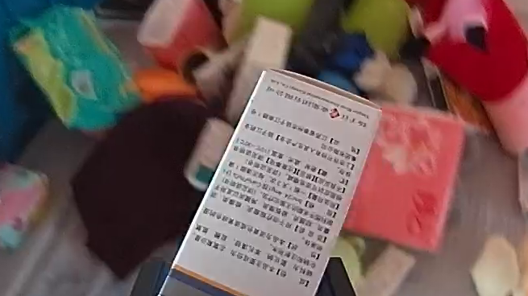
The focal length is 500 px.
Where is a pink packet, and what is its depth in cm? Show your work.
Position in the image: (403, 197)
Edge pixels: (390, 241), (426, 107)
Size in the image = √((426 − 390)² + (241 − 107)²) = 139 px
Physical size ≈ 11.8 cm
Depth = focal length × physical size / size in the image = 500 × 11.8 / 139 = 42.4 cm
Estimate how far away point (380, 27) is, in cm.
51.2
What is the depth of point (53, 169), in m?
0.57
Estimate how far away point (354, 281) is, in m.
0.39
